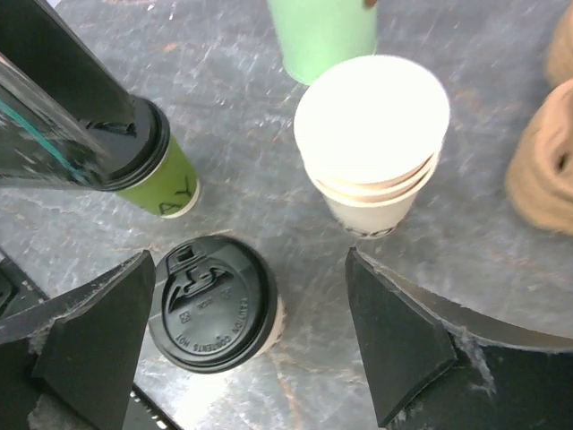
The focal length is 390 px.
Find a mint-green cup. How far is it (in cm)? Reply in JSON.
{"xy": [325, 29], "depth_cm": 35.7}
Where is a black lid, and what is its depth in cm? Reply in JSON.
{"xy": [214, 300], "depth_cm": 24.4}
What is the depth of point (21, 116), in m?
0.111
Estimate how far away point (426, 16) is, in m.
0.422
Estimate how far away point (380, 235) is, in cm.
33.5
